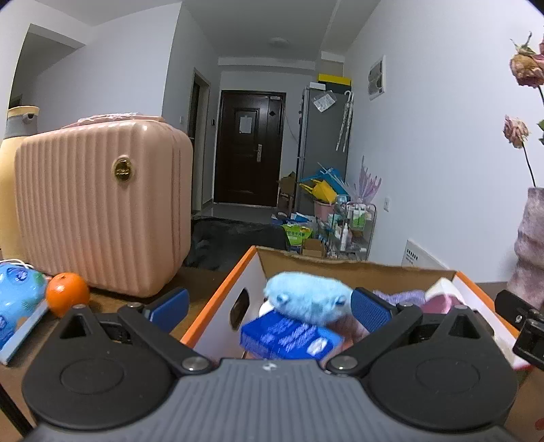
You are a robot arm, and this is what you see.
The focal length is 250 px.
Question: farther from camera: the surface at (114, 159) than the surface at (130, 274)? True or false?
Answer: False

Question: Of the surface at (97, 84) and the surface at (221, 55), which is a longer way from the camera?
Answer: Looks like the surface at (221, 55).

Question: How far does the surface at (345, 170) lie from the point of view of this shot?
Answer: I'd say 2.76 m.

